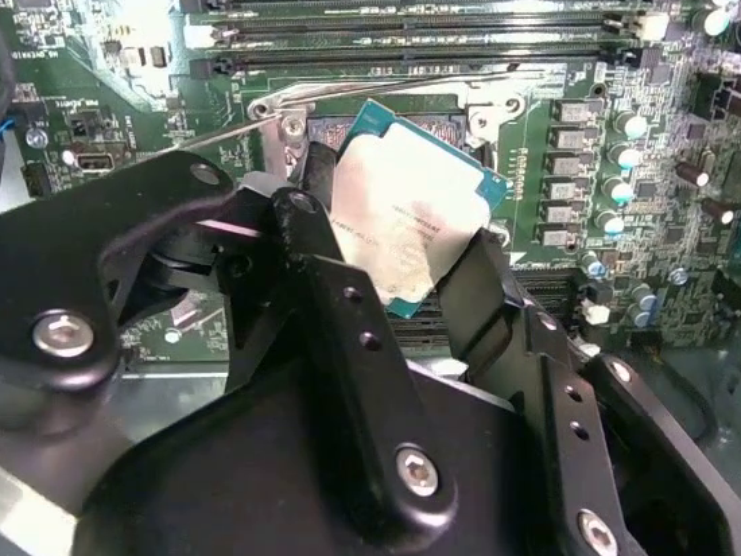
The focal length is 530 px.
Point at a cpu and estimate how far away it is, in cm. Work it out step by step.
Pixel: (410, 224)
Endpoints: (334, 177), (462, 252)
Apparent size = sqrt((462 - 334)**2 + (252 - 177)**2) = 148 px
True size ~ 4.1 cm
Distance from the camera = focal length * true size / apparent size = 530 * 4.1 / 148 = 14.7 cm
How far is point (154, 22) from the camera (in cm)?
18.8
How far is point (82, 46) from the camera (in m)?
0.192
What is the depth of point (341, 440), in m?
0.066
